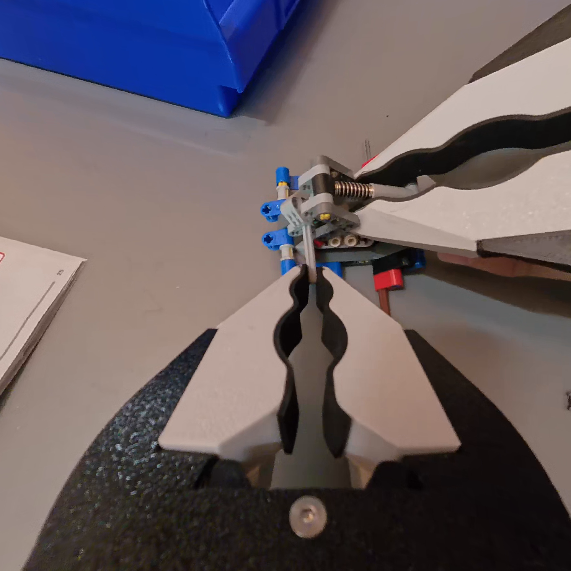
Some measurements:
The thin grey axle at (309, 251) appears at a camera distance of 5 in.
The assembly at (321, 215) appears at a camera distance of 5 in.
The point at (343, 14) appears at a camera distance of 10 in.
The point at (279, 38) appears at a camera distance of 10 in.
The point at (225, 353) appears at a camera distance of 3 in.
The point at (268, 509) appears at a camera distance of 2 in.
